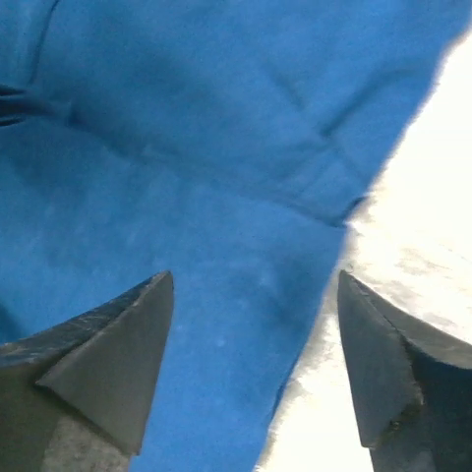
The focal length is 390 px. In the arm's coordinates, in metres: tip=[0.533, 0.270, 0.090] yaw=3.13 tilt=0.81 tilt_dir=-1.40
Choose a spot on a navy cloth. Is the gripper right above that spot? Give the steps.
Navy cloth: pixel (202, 140)
Spot straight below the gripper: (280, 258)
Error right in the image ~ -0.042 m
Error up in the image ~ 0.064 m
Image right, in the arm's axes = (cos(yaw), sin(yaw)) = (cos(3.13), sin(3.13)) = (-1.000, 0.012)
Image up, in the arm's axes = (-sin(yaw), cos(yaw)) = (-0.012, -1.000)
Move = error right * image right + error up * image up = -0.042 * (-1.000, 0.012) + 0.064 * (-0.012, -1.000) = (0.041, -0.065) m
Target = tip + move = (0.533, 0.270) + (0.041, -0.065) = (0.574, 0.205) m
Distance to move = sqrt(0.041**2 + (-0.065)**2) = 0.077 m
Lined up (within 0.02 m)? 0.077 >= 0.02, so no
